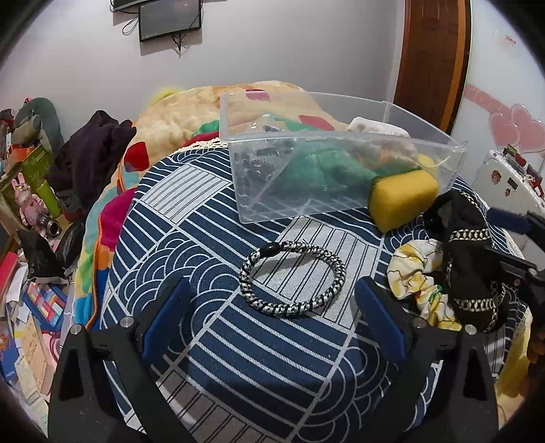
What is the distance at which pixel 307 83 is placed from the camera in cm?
142.4

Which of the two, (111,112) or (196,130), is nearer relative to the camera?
(196,130)

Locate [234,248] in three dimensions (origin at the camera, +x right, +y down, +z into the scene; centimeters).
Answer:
(-2.7, 2.0, 14.5)

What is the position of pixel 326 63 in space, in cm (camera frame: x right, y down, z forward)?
(44.2, -128.8, 133.1)

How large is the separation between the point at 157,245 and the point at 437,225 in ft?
0.80

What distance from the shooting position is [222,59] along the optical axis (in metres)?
1.07

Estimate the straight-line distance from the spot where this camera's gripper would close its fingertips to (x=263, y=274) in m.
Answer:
0.007

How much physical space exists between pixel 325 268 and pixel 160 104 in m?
0.78

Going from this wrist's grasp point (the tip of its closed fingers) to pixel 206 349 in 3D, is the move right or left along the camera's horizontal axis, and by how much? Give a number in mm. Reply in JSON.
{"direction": "left", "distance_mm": 37}

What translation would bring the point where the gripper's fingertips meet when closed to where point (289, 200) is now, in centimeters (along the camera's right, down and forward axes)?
(1.2, -4.9, 2.3)

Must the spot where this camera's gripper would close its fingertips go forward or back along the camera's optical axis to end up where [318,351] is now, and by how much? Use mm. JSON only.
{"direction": "back", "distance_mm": 33}

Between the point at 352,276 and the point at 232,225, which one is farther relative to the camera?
the point at 232,225

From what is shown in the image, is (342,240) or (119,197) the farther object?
(119,197)

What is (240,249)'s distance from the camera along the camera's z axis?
0.14m

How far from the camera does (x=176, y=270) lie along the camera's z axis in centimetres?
12.9

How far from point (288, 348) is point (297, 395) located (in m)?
0.03

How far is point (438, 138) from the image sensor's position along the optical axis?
0.18 metres

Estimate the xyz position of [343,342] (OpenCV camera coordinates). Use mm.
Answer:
(40, 70, 100)

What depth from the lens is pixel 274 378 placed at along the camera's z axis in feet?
0.28

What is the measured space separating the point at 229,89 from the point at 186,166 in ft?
1.91

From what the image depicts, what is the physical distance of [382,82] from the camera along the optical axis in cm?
160.1

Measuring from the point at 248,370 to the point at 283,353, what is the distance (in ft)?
0.07

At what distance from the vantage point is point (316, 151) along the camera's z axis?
0.410ft

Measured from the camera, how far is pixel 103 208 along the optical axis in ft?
1.12

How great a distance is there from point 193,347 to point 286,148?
0.419 feet

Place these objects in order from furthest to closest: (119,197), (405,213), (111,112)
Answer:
(111,112)
(119,197)
(405,213)

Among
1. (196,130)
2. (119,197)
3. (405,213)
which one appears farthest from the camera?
(196,130)
